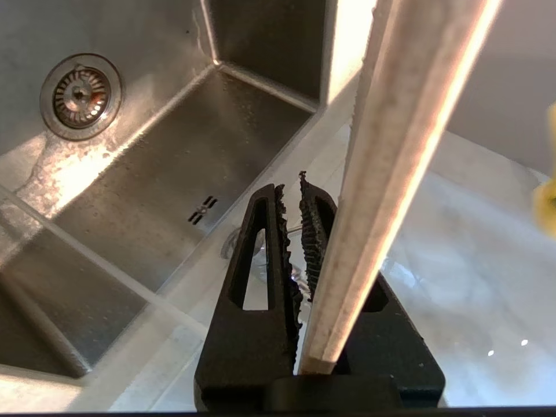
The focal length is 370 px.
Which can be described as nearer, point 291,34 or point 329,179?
point 291,34

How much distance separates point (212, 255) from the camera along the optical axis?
19.52 inches

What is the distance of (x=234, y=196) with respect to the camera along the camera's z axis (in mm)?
529

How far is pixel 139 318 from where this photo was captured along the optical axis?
45.1cm

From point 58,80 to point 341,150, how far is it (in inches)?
17.91

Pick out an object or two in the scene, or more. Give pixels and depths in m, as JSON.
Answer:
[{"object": "stainless-steel sink", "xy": [58, 191], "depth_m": 0.492}, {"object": "round drain strainer", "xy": [81, 97], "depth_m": 0.462}]

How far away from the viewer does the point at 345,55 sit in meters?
0.546

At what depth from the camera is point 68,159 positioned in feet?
1.595

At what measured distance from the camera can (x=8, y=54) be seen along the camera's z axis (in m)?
0.368

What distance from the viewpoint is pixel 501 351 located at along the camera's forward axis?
0.517 meters

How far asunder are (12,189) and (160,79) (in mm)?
257

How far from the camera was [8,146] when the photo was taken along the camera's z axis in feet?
1.355

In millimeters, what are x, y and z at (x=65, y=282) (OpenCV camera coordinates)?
(-280, 97, 467)

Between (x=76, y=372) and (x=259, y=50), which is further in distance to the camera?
(x=259, y=50)

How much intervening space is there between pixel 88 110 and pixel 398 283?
1.659ft

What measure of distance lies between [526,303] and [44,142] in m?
0.694

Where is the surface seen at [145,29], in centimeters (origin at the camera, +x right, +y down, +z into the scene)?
(-18.2, -24.4, 49.3)

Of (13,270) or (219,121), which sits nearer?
(13,270)
